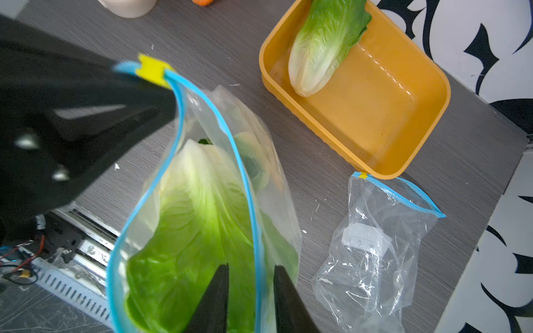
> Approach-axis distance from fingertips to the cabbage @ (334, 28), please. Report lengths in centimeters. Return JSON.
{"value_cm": 30.9}
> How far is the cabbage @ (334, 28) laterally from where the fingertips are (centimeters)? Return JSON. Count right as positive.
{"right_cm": 12.5}
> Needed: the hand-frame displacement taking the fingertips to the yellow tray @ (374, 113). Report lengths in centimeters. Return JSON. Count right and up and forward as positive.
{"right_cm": 26.1, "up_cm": 0.3, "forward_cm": 36.2}
